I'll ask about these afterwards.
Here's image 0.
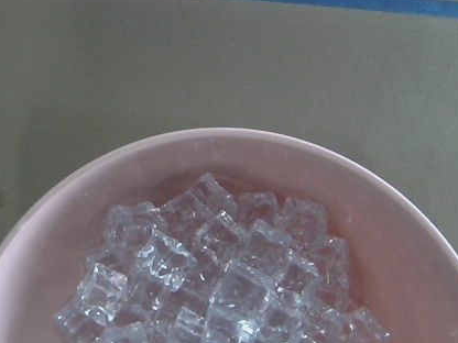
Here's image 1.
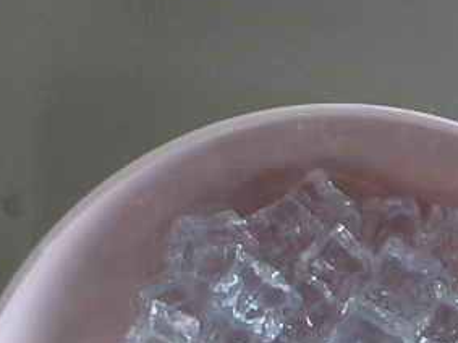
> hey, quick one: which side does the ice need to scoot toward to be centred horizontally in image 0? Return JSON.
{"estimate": "right"}
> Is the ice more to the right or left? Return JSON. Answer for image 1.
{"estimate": "right"}
